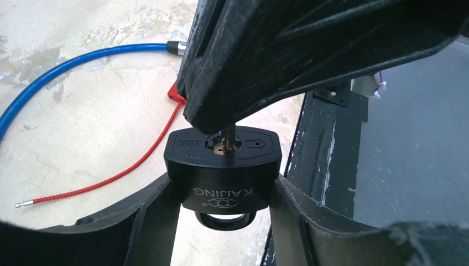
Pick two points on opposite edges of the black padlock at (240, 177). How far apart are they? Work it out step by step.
Physical size ≈ 5.3 cm
Edges: (172, 180), (278, 176)
Apparent size = sqrt((278 - 172)^2 + (180 - 176)^2) = 106 px
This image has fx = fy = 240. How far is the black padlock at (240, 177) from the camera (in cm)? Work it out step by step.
Depth = focal length * physical size / apparent size = 240 * 5.3 / 106 = 12.0 cm
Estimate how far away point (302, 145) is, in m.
0.399
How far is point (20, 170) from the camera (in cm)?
30.3
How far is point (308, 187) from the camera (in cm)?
36.4
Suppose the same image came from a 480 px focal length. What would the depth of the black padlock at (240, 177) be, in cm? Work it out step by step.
Depth = focal length * physical size / apparent size = 480 * 5.3 / 106 = 24.0 cm
